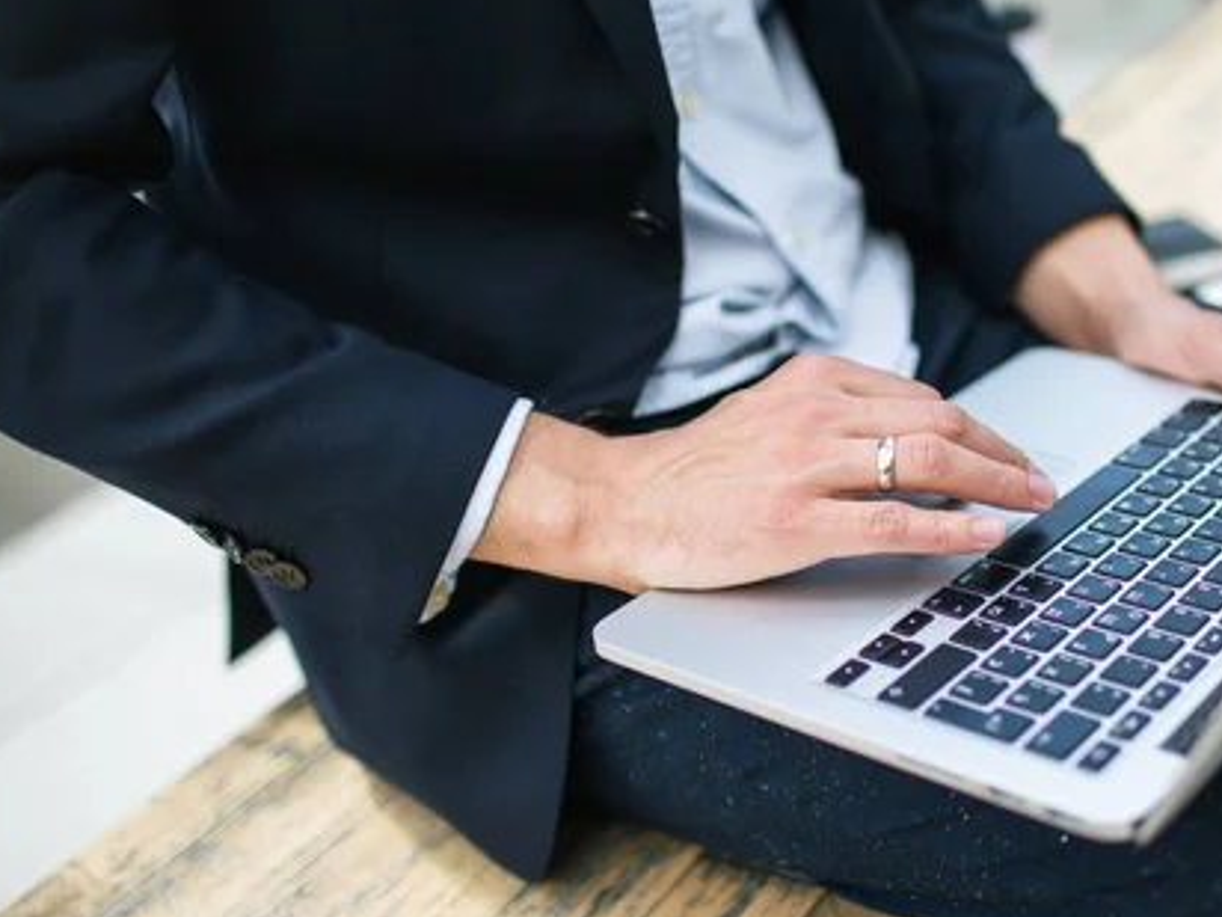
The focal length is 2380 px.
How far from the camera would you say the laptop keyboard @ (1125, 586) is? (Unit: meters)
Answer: 0.889
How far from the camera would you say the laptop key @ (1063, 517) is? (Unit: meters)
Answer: 0.943
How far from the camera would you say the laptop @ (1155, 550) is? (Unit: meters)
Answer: 0.913
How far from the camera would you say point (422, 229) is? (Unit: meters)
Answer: 0.965
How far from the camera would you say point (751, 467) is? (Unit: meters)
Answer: 0.896
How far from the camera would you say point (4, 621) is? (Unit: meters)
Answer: 1.386
